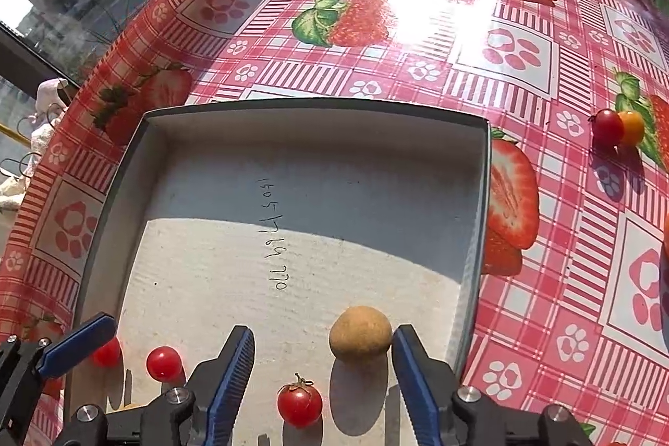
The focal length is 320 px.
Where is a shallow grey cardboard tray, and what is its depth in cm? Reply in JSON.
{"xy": [121, 209], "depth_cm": 18.1}
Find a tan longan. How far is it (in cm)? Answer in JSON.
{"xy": [361, 332], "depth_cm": 12.0}
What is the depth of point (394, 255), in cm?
14.4
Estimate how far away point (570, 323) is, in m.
0.116
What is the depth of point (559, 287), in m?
0.121
